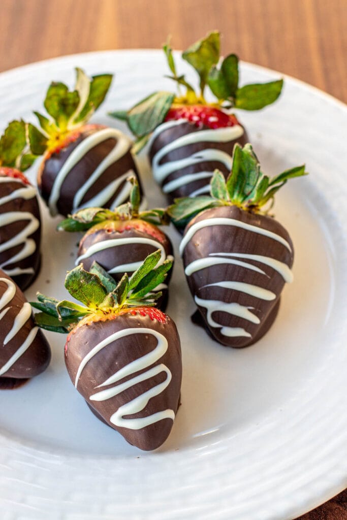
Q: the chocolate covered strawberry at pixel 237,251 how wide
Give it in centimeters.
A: Roughly 3.3 centimeters.
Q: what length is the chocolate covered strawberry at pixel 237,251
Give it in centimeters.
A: It comes to about 5.9 centimeters.
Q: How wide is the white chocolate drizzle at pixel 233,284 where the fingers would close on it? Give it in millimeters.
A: Looks like 30 millimeters.
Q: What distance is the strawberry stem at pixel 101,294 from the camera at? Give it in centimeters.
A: Approximately 24.3 centimeters.
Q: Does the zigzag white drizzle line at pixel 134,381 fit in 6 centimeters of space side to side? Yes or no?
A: Yes
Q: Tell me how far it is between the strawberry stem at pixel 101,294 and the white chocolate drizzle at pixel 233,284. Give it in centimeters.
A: About 4.2 centimeters, straight-line.
